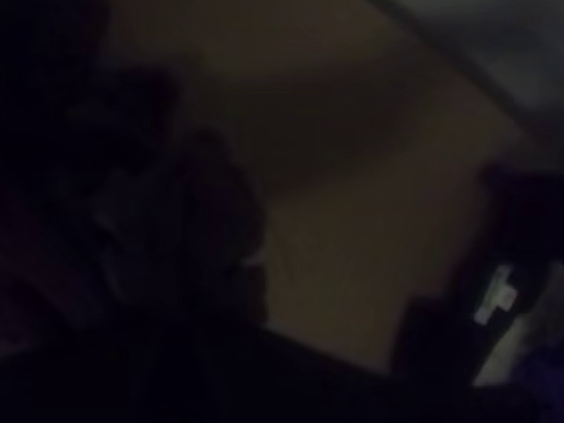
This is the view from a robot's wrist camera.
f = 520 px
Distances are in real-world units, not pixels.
The distance from point (182, 85) to point (313, 322) is 23.2 cm.
A string stretched from point (518, 231) to point (405, 163) would measure 14.2 cm.
When point (205, 56) and point (313, 322) are compared by camera distance, the farther is point (205, 56).
The picture puts point (203, 121) at a depth of 43.5 cm.
